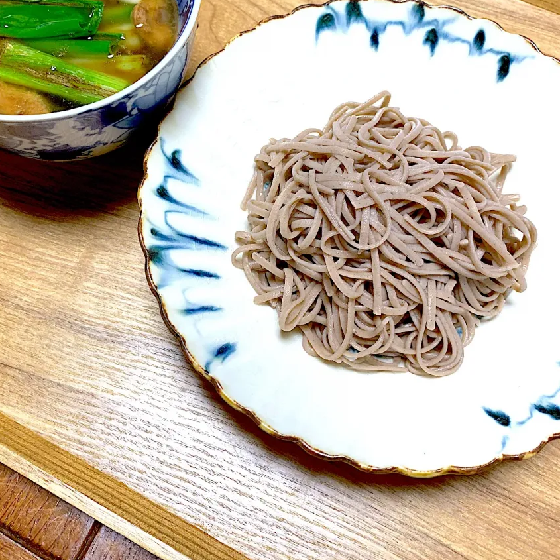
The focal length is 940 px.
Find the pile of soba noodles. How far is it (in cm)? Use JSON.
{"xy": [384, 238], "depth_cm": 45.1}
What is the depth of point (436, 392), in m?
0.417
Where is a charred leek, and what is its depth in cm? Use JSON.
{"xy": [54, 75], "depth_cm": 45.5}
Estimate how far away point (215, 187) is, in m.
0.466
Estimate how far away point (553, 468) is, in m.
0.417
